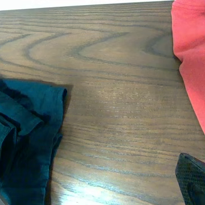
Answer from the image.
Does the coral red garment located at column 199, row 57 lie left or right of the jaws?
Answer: Looks like right.
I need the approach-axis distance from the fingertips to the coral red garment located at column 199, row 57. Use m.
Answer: 0.204 m from the fingertips.
